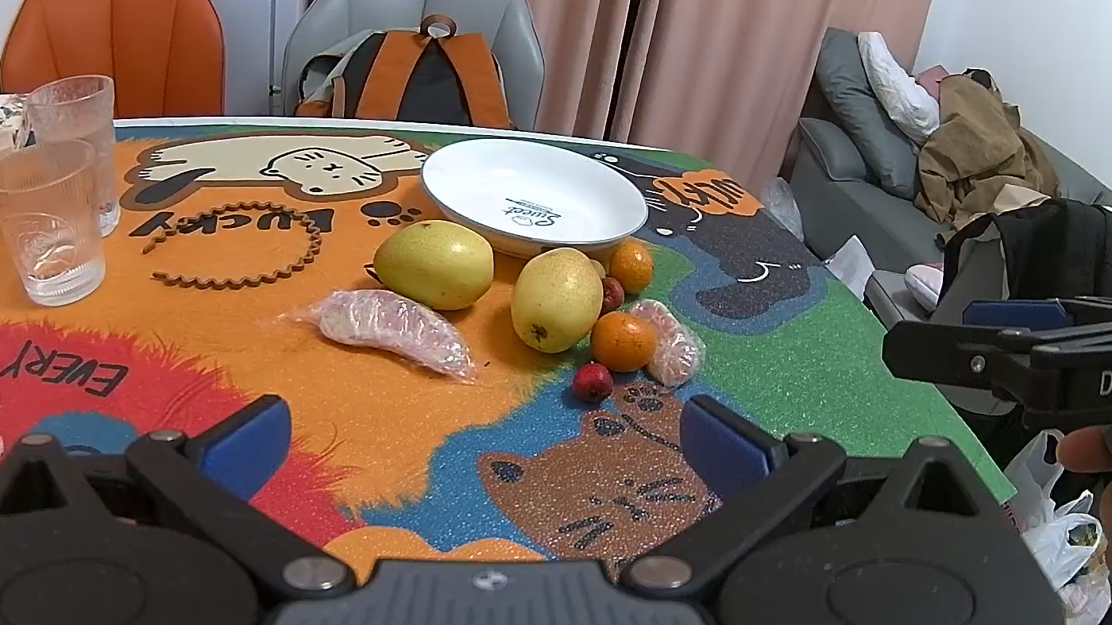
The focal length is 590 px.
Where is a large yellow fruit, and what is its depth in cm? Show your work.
Location: (557, 294)
Endpoints: (531, 346), (581, 253)
Size in pixels = sqrt((581 - 531)^2 + (346 - 253)^2) = 106 px
Physical size: about 7.1 cm
Distance = focal length * physical size / size in pixels = 590 * 7.1 / 106 = 39.5 cm
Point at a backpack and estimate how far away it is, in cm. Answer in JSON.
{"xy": [434, 75], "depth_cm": 95.6}
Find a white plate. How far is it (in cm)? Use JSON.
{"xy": [535, 198], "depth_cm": 57.8}
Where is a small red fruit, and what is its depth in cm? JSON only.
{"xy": [593, 383], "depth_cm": 35.0}
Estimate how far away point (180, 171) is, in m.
0.54
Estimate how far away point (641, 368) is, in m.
0.38
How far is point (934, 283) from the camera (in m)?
1.05
